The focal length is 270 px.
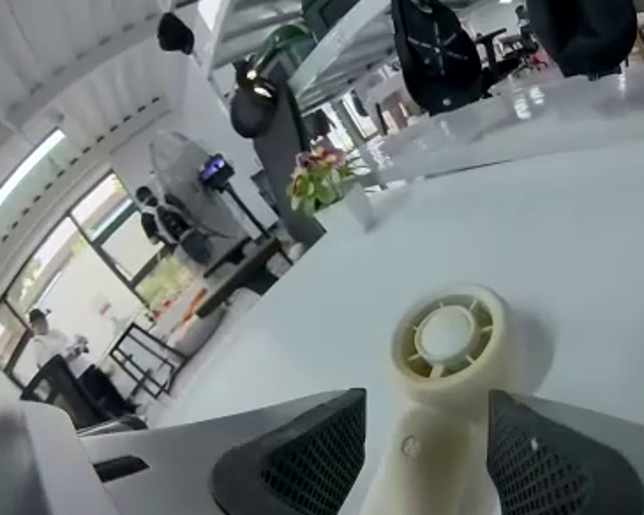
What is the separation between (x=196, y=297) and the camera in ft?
11.13

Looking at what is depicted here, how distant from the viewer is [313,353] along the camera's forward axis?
0.27m

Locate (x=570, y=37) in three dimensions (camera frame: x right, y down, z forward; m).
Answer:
(0.279, -0.296, 0.182)

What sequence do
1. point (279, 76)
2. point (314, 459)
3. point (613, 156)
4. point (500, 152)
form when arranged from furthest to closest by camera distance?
point (279, 76)
point (500, 152)
point (613, 156)
point (314, 459)

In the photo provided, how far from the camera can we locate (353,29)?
1.661 feet

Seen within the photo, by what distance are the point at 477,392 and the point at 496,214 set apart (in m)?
0.21

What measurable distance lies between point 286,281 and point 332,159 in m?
0.21

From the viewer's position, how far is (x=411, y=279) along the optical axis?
0.818ft

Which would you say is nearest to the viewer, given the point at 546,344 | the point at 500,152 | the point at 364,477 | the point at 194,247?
the point at 546,344

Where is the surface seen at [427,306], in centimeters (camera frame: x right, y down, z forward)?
(5.7, 2.7, 13.8)

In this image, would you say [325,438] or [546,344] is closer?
[325,438]

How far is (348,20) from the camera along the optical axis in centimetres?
49.9

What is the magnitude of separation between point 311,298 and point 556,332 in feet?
0.95

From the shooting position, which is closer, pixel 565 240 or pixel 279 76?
pixel 565 240

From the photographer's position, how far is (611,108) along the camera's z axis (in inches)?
10.36

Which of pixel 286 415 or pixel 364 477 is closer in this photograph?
pixel 286 415

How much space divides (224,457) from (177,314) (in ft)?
12.78

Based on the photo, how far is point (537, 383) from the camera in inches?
3.97

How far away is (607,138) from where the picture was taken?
23.4 centimetres

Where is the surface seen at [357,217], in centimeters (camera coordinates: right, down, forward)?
(5.1, -6.0, 40.1)

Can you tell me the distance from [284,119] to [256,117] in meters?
0.20

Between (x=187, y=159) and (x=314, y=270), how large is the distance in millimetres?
1547

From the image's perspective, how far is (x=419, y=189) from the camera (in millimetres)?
423
